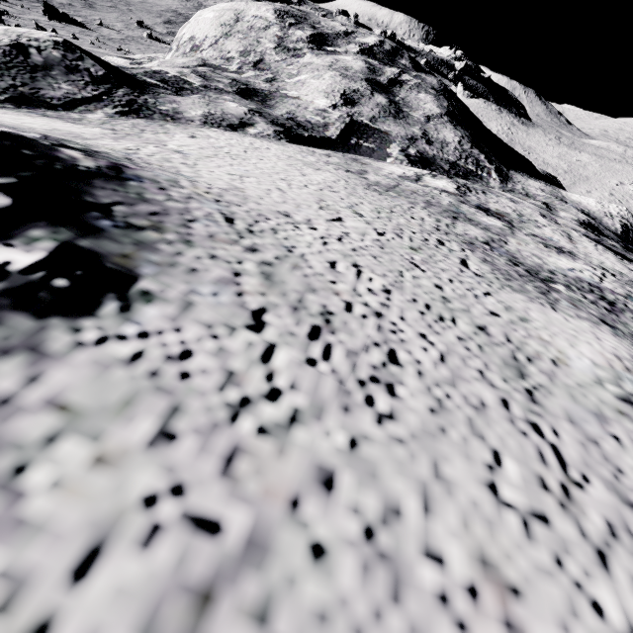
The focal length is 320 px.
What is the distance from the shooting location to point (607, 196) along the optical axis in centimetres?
4084

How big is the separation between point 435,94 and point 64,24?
5045 cm

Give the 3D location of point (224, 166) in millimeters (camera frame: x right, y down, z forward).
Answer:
(-368, -595, 1258)

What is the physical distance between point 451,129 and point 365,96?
1.01m

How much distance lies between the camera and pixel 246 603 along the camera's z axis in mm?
262

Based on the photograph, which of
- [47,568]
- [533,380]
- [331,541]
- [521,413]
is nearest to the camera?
[47,568]

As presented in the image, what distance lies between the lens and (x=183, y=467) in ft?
1.06

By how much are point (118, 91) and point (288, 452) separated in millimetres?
2779

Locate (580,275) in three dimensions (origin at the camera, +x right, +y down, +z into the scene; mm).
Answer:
(1108, -172, 1330)

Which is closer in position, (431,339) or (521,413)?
(521,413)

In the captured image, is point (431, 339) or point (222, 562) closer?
point (222, 562)

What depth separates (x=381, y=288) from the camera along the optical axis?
76cm

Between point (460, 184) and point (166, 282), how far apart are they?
2129mm

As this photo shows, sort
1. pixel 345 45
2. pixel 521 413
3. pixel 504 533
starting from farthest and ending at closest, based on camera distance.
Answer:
pixel 345 45, pixel 521 413, pixel 504 533

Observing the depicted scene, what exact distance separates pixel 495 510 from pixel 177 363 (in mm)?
437

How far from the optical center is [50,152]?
29.6 inches

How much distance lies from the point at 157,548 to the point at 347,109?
12.3 feet

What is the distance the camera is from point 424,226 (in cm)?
132

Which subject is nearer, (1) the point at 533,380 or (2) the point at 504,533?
(2) the point at 504,533

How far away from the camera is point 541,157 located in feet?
161

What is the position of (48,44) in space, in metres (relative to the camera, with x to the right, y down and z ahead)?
(-1.81, -1.84, 2.14)

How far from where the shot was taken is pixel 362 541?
32 centimetres

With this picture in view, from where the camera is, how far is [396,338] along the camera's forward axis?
0.61m
